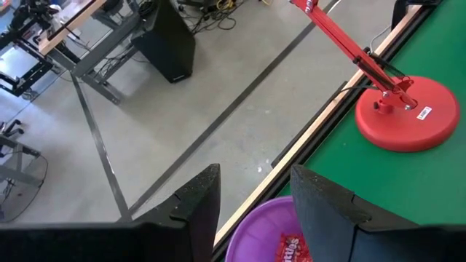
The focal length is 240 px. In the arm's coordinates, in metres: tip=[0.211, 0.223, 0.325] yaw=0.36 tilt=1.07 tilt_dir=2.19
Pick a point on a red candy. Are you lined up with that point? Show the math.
Red candy: at (292, 251)
Going straight down, the gripper lands: below the image
Offset right in the image ~ -0.052 m
Offset up in the image ~ 0.024 m
Image right, in the arm's axes = (cos(yaw), sin(yaw)) = (cos(0.36), sin(0.36)) = (0.936, 0.352)
Image up, in the arm's axes = (-sin(yaw), cos(yaw)) = (-0.352, 0.936)
Move = offset right * image right + offset up * image up = -0.052 * (0.936, 0.352) + 0.024 * (-0.352, 0.936) = (-0.057, 0.004) m
Target = tip + move = (0.211, 0.223) + (-0.057, 0.004) = (0.154, 0.227) m
Distance to move = sqrt((-0.057)**2 + 0.004**2) = 0.057 m
Lined up (within 0.02 m)? 0.057 >= 0.02, so no
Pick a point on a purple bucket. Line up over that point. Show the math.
Purple bucket: at (271, 221)
Going straight down, the gripper lands: below the image
Offset right in the image ~ -0.061 m
Offset up in the image ~ 0.050 m
Image right, in the arm's axes = (cos(yaw), sin(yaw)) = (cos(0.36), sin(0.36)) = (0.936, 0.352)
Image up, in the arm's axes = (-sin(yaw), cos(yaw)) = (-0.352, 0.936)
Move = offset right * image right + offset up * image up = -0.061 * (0.936, 0.352) + 0.050 * (-0.352, 0.936) = (-0.075, 0.025) m
Target = tip + move = (0.211, 0.223) + (-0.075, 0.025) = (0.136, 0.248) m
Distance to move = sqrt((-0.075)**2 + 0.025**2) = 0.079 m
Lined up to begin with (within 0.02 m)? 0.079 >= 0.02, so no
